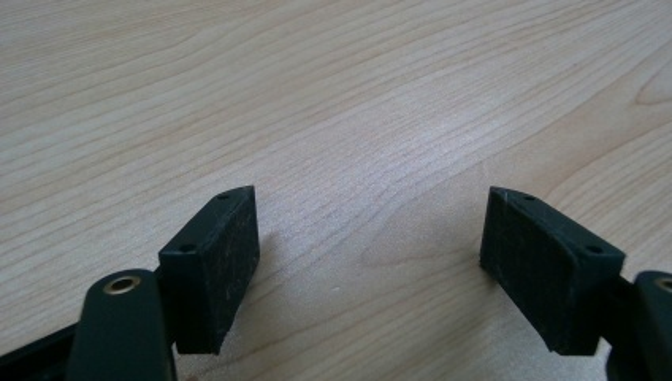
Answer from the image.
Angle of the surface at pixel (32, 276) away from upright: 90 degrees
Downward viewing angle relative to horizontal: 61 degrees
